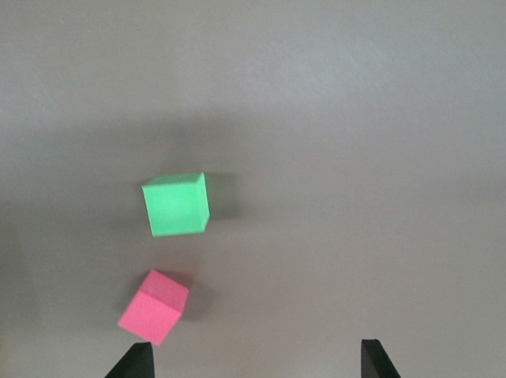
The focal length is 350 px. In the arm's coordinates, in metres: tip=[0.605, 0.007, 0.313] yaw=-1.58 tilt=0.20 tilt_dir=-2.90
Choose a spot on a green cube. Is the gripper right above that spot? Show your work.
Green cube: pixel (176, 199)
Spot straight below the gripper: (257, 190)
Offset right in the picture ≈ -0.092 m
Offset up in the picture ≈ 0.005 m, ignoring height (the point only appears below the landing spot because of the viewpoint)
Picture right, in the arm's axes = (cos(yaw), sin(yaw)) = (cos(-1.58), sin(-1.58)) = (-0.009, -1.000)
Picture up, in the arm's axes = (-sin(yaw), cos(yaw)) = (1.000, -0.009)
Move = offset right × picture right + offset up × picture up = -0.092 × (-0.009, -1.000) + 0.005 × (1.000, -0.009) = (0.006, 0.092) m
Goal = tip + move = (0.605, 0.007) + (0.006, 0.092) = (0.611, 0.099) m
Distance to move = √(0.006² + 0.092²) = 0.092 m
Lined up (within 0.02 m)? 0.092 ≥ 0.02, so no
